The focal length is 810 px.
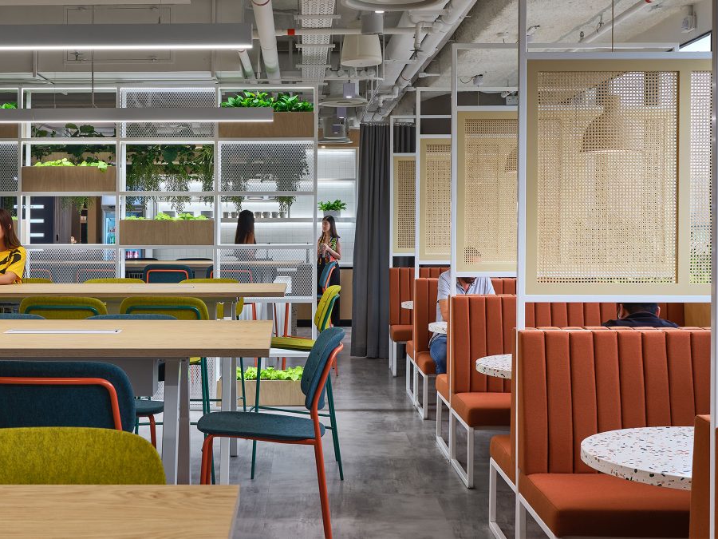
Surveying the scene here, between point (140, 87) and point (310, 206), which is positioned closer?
point (140, 87)

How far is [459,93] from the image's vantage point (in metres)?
12.5

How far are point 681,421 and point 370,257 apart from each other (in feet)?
21.4

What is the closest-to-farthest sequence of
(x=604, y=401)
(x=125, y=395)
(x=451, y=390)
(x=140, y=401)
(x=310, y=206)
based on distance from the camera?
(x=125, y=395)
(x=604, y=401)
(x=140, y=401)
(x=451, y=390)
(x=310, y=206)

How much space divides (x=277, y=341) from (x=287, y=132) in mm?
3339

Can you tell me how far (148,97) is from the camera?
318 inches

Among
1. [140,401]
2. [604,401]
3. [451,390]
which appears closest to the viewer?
[604,401]

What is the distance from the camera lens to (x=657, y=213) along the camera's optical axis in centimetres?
349

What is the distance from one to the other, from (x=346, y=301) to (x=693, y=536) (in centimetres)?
1072

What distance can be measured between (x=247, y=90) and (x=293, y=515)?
5430 millimetres

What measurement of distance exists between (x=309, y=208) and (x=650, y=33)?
6.63 m

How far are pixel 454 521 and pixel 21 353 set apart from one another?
81.6 inches

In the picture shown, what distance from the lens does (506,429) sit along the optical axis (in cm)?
425

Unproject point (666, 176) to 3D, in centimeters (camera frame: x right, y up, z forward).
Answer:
(131, 40, 350)

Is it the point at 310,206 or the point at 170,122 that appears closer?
the point at 170,122

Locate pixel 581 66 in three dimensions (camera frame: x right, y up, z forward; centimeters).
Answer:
(92, 84, 337)

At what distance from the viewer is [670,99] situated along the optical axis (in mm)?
3491

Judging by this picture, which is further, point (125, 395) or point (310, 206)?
point (310, 206)

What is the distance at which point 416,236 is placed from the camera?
24.0 feet

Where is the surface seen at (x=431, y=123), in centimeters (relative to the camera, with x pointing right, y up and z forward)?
(111, 226, 1255)

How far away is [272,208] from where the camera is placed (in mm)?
13153

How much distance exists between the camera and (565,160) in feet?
11.1

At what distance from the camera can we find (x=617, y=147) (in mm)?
3444
